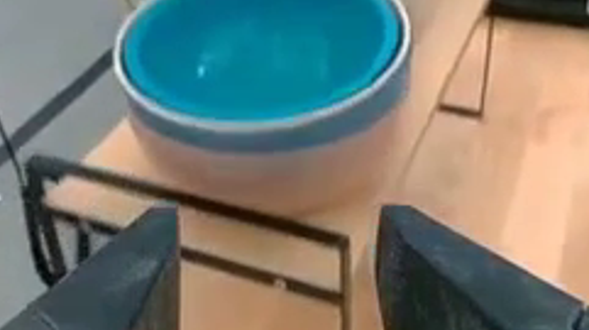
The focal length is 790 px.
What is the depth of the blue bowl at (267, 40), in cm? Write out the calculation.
Real span ≈ 15.9 cm
Edges: (120, 44), (399, 44)
Span in pixels = 399 - 120 = 279 px
Distance from the camera = focal length × real span / span in pixels = 790 × 15.9 / 279 = 45.0 cm
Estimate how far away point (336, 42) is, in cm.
46.8
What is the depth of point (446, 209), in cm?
67.6
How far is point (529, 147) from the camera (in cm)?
73.6
